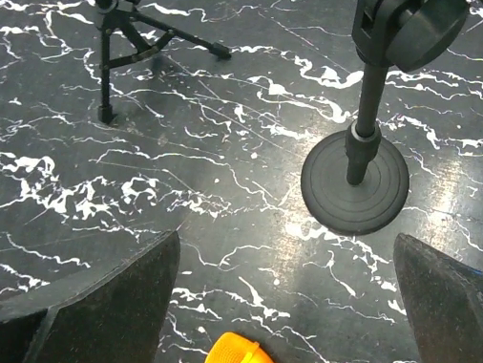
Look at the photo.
> Is advancing the gripper 40 cm too little to take its fingertips up to the tripod stand seen at [116, 14]?
nope
> Quick one: left or right to back the gripper off from the tripod stand seen at [116, 14]?
right
